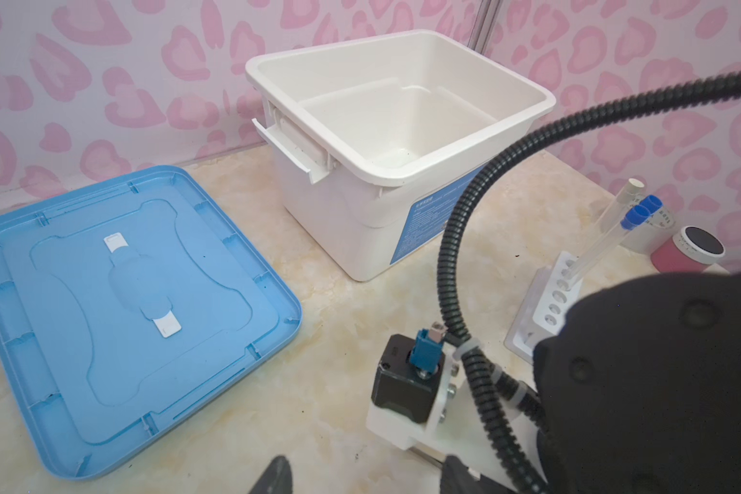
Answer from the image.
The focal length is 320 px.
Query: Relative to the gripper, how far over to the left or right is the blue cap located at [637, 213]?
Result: Maybe 26.0cm to the right.
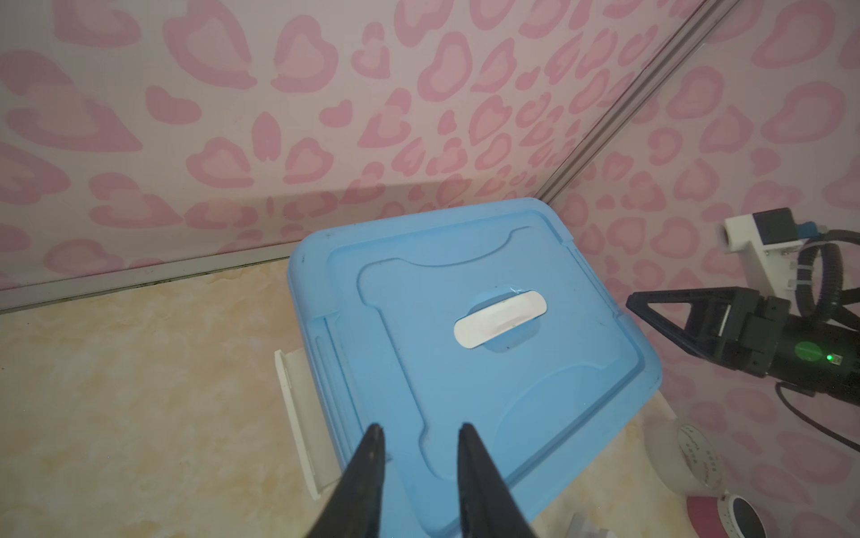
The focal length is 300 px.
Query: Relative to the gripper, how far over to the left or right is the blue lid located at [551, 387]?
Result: Maybe 11.6cm to the right.
